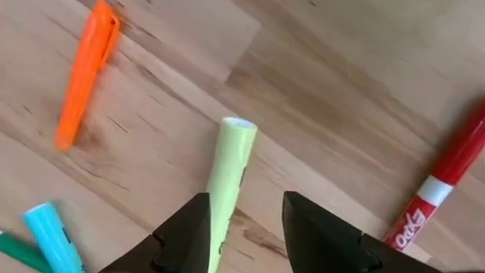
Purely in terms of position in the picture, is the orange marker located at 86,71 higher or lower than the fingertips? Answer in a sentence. The orange marker located at 86,71 is higher in the picture.
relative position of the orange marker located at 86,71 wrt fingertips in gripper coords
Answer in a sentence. The hand-frame displacement from the fingertips to the orange marker located at 86,71 is 8.2 centimeters left, 3.4 centimeters up and 8.1 centimeters forward.
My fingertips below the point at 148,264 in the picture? No.
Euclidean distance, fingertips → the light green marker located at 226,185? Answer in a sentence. The separation between the fingertips and the light green marker located at 226,185 measures 6.1 centimeters.
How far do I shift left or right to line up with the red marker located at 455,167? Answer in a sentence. Compared with the fingertips, the red marker located at 455,167 sits off to the side by 10.0 centimeters right.
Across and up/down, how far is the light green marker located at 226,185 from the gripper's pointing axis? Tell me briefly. The gripper should go 0.6 centimeters left and 2.2 centimeters down.
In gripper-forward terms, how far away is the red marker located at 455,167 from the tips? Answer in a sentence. To be level with the red marker located at 455,167, the gripper must still advance 4.2 centimeters.
